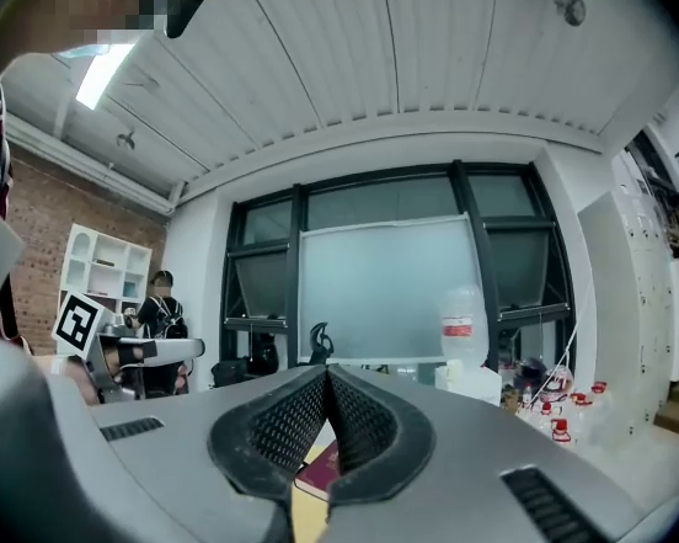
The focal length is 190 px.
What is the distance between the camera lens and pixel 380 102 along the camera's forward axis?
1.239 metres

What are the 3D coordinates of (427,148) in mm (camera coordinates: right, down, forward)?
(787, -1089, 1397)

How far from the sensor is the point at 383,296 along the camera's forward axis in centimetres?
153.6

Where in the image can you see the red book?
[321, 472]

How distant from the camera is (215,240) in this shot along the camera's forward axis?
180.3 cm

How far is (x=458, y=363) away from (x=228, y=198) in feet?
8.708

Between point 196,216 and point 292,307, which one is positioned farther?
point 196,216

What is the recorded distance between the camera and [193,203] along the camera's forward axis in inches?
77.00

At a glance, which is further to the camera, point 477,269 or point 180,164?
point 180,164

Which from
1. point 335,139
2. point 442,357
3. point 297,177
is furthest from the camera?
point 297,177

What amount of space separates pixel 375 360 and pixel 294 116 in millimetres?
2223

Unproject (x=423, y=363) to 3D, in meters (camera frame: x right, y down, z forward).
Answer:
(0.742, 0.804, 1.459)

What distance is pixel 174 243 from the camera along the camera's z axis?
6.249 ft

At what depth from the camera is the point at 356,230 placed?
170.1 centimetres

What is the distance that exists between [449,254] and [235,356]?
96.57 inches

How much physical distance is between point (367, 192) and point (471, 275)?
49.43 inches

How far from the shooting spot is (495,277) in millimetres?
1236

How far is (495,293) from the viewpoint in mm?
1205
